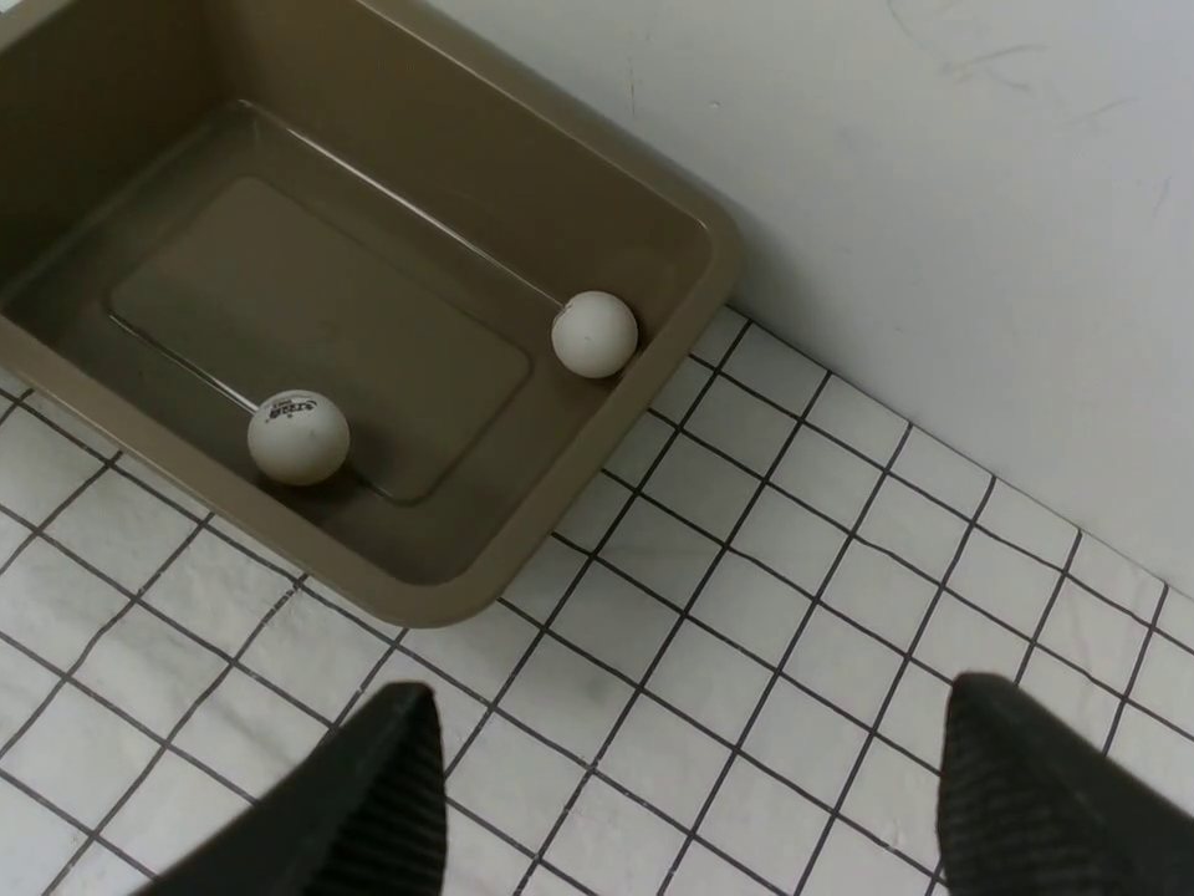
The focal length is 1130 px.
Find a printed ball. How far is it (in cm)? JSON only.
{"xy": [297, 437], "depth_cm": 46.3}
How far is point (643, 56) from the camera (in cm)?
49.0
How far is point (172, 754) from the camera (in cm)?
43.4
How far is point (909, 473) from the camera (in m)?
0.555
